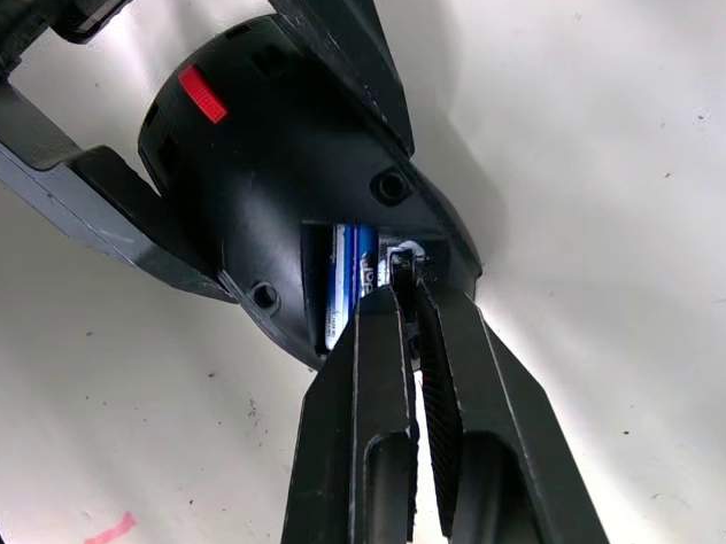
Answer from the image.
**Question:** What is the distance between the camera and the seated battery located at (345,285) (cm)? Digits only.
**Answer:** 11.6

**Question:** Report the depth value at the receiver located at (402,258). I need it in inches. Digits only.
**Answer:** 4.5

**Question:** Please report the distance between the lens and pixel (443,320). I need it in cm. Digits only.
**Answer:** 7.8

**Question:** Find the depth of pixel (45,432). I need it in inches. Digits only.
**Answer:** 6.2

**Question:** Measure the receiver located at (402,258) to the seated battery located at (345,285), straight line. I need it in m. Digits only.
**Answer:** 0.016

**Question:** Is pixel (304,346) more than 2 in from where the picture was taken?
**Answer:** yep

